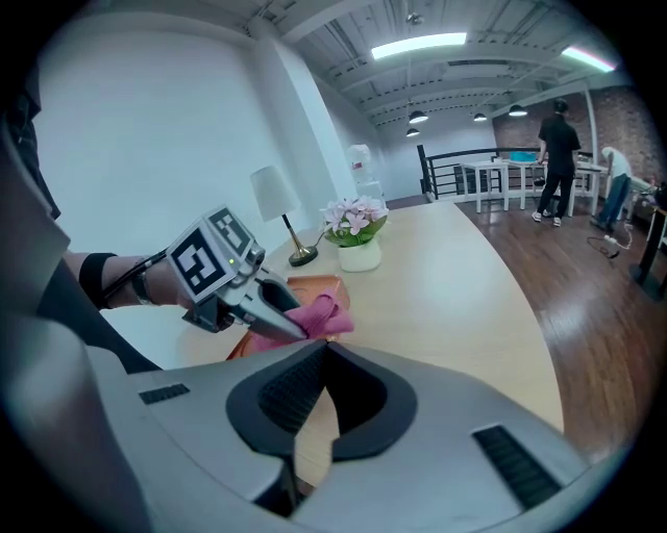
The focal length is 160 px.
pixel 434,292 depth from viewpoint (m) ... 0.29
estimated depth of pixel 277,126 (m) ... 1.03
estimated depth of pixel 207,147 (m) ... 0.61
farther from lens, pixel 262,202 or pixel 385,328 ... pixel 262,202
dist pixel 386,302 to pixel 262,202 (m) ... 0.51
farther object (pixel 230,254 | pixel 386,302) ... pixel 386,302
